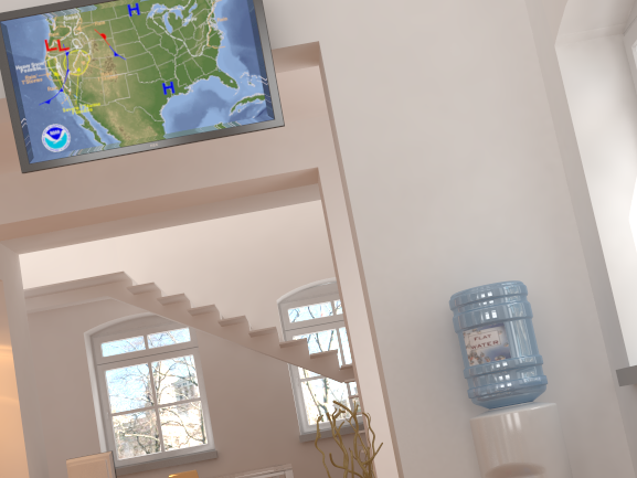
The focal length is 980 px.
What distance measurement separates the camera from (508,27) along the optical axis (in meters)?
5.30

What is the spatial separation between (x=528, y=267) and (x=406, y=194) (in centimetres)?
72

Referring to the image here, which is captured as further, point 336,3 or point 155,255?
point 155,255

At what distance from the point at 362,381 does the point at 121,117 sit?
314 centimetres

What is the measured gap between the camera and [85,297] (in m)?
10.8

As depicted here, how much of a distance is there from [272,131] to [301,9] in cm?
247

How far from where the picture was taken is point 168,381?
1333 centimetres

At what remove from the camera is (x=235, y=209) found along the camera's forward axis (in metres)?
10.1

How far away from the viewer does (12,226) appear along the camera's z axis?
7.71 meters

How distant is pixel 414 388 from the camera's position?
4.91m

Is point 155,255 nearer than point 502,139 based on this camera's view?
No

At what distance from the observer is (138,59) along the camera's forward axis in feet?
16.6

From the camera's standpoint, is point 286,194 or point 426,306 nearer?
point 426,306

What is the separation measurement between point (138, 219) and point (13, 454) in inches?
102

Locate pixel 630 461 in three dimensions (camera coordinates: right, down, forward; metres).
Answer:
(1.54, 1.10, 4.84)

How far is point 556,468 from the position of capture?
4.41 m

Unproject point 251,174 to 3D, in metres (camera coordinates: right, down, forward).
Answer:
(-0.53, -0.50, 7.66)

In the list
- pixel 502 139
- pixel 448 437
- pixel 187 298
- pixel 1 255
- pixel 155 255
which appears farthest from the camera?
pixel 155 255

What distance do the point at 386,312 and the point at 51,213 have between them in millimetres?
3617

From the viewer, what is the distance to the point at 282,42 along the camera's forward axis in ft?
17.3

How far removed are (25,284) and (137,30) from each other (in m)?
7.08

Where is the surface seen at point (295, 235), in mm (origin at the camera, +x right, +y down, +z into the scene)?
(-277, -37, 11606)

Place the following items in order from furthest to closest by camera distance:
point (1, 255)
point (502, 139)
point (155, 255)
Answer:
1. point (155, 255)
2. point (1, 255)
3. point (502, 139)
